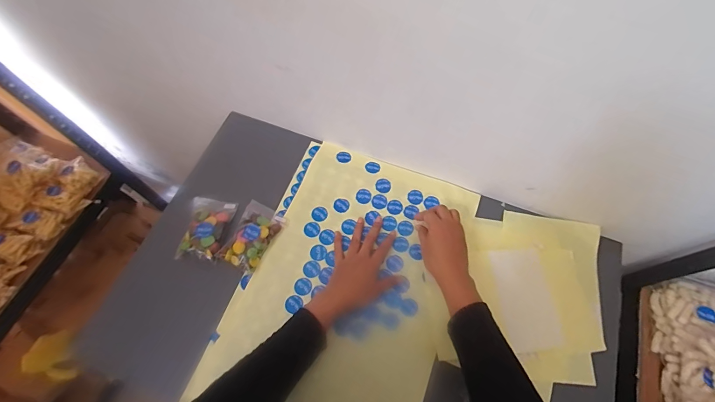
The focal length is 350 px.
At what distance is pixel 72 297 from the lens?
115.1 centimetres

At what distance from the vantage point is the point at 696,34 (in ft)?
1.326

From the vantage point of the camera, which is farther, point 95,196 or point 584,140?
point 95,196

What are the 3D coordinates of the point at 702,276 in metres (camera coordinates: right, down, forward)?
(0.600, 0.131, 0.596)

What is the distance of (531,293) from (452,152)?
0.889 feet

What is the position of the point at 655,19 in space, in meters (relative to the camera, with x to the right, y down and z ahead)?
(0.377, -0.230, 0.430)

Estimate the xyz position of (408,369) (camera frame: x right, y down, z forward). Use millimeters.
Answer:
(77, 254, 529)

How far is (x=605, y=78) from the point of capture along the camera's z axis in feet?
1.598

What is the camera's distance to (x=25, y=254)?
752 mm

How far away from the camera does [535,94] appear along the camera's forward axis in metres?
0.549

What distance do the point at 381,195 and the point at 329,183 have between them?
101 mm

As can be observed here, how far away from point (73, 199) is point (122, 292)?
0.341 m

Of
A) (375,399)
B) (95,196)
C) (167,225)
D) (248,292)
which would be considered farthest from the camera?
(95,196)

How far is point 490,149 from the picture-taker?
2.000ft

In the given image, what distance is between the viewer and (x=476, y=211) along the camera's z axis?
629 mm

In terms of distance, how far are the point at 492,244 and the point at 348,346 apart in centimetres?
29.3

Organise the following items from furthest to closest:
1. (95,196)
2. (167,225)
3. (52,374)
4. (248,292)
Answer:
1. (52,374)
2. (95,196)
3. (167,225)
4. (248,292)

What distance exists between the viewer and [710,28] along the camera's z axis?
1.290 ft

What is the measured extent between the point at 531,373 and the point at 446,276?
199 millimetres

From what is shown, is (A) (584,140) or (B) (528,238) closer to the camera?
(A) (584,140)

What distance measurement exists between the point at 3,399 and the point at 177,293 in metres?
0.683

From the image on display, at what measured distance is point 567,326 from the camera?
54.4cm

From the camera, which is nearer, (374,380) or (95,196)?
(374,380)
